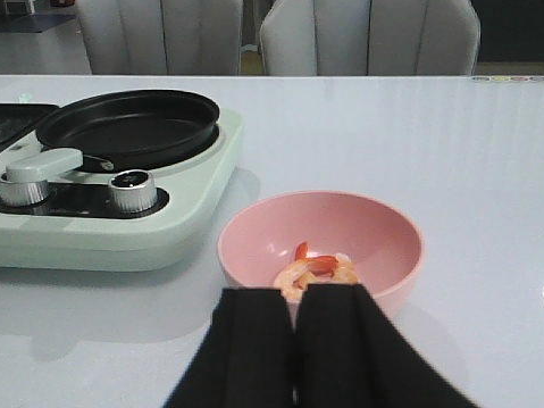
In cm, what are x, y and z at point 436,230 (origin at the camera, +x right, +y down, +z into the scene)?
(14.0, 2.2, 47.4)

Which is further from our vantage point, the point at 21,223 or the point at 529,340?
the point at 21,223

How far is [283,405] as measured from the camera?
82 millimetres

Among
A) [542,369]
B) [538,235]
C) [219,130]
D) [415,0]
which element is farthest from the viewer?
[415,0]

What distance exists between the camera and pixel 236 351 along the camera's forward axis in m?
0.092

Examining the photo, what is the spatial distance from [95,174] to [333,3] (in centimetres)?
96.2

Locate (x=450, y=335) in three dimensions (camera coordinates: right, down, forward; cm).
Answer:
(11.5, 8.5, 36.5)

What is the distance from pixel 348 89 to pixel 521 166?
1.028 feet

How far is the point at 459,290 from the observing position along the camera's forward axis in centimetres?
40.4

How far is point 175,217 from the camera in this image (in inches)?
15.41

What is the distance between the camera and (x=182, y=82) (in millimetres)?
874

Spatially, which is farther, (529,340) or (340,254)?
(340,254)

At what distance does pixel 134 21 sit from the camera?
66.71 inches

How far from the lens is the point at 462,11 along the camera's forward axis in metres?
1.126

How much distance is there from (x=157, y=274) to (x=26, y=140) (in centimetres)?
20.2

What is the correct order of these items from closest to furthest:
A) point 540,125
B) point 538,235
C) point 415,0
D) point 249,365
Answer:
1. point 249,365
2. point 538,235
3. point 540,125
4. point 415,0

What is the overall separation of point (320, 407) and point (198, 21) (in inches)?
68.59

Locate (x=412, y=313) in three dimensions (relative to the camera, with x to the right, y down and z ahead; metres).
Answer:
(0.096, 0.074, 0.385)

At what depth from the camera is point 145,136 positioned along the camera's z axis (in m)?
0.534

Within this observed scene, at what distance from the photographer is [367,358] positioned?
0.090 m

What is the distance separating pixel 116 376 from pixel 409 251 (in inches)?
7.78

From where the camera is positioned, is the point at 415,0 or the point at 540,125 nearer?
the point at 540,125

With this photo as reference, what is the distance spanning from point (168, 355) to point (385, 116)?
1.515 ft
